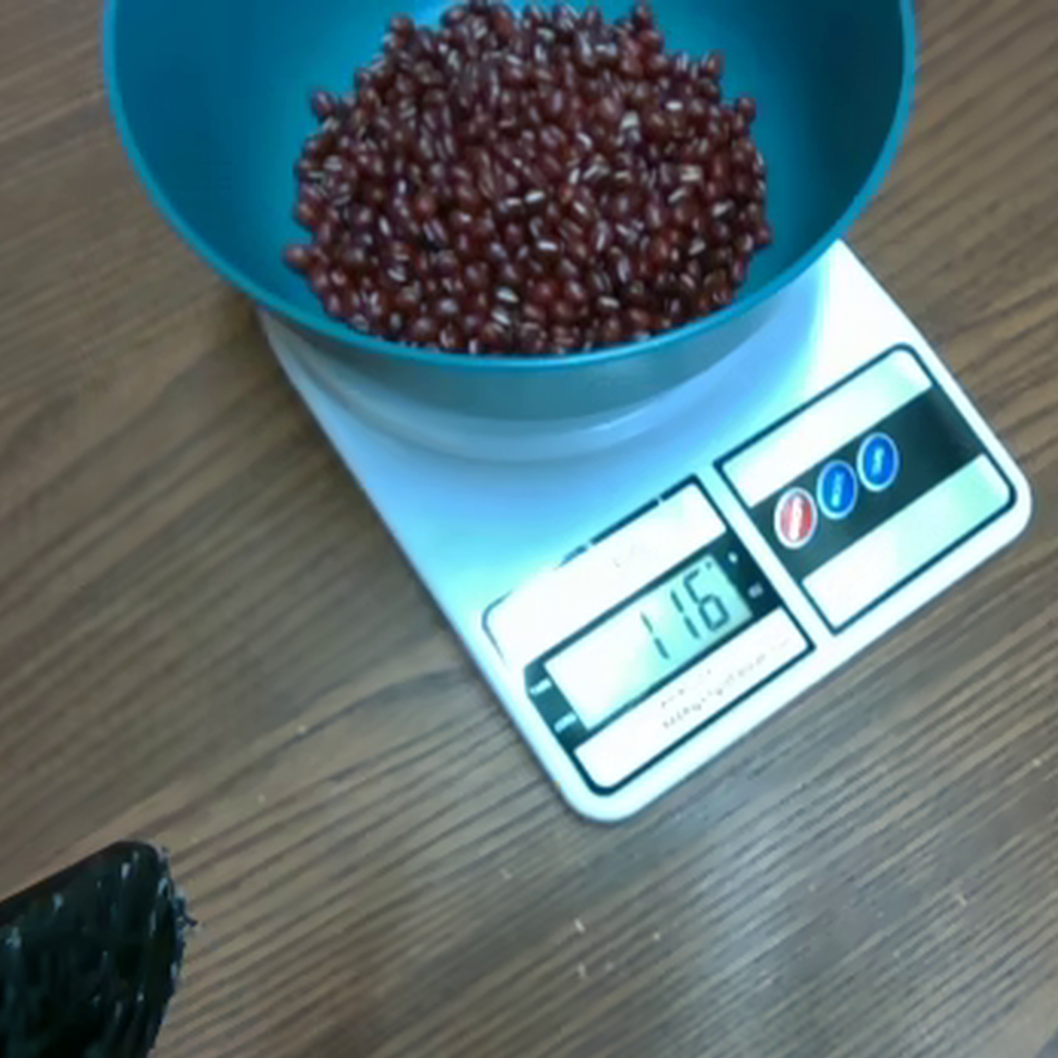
Would the part of the bowl located at (214,62) be in the half of this photo touching the neighbouring image if the neighbour went on the right? Answer: no
Suppose the bowl located at (214,62) gets flicked horizontally so it leaves the picture as soon as possible. Does it go left or right? Answer: left
